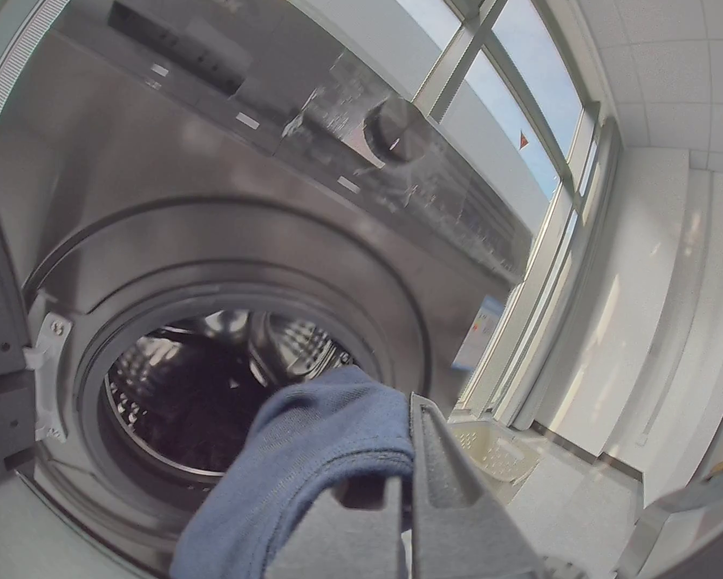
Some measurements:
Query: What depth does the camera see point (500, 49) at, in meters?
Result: 1.059 m
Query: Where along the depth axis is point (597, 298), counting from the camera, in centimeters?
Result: 183.2 cm
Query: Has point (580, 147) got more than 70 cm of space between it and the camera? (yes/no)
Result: yes
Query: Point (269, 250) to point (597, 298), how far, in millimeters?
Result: 2569 mm
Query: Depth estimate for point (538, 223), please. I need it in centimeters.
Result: 184.0 cm
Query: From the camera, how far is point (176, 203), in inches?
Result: 7.0 in
